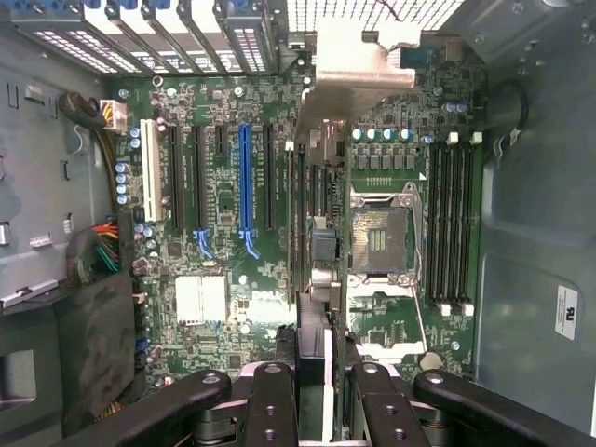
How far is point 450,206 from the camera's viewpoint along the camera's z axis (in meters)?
0.321

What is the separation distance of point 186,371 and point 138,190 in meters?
0.172

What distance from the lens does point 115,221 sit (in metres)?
0.304

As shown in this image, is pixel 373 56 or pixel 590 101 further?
pixel 590 101

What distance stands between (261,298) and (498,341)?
7.95 inches

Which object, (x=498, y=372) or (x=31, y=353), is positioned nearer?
(x=31, y=353)

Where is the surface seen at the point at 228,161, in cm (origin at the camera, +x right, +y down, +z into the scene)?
(-6.0, -5.8, 31.9)

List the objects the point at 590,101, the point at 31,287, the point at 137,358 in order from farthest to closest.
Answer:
the point at 137,358 > the point at 31,287 > the point at 590,101

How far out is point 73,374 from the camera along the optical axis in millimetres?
231

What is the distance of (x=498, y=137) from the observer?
29.4 centimetres

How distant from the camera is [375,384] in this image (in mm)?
98

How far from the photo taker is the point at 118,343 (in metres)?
0.286

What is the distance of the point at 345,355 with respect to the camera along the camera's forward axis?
12.1cm

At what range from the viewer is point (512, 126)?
0.903ft

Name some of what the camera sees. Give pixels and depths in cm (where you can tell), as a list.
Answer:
- CPU socket (381, 232): 32.3 cm
- motherboard (224, 317): 33.0 cm
- gpu (324, 245)

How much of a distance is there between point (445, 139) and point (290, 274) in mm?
176

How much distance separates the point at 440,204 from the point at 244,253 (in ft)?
0.586

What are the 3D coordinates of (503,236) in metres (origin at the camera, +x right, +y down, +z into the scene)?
(0.164, 0.007, 0.290)
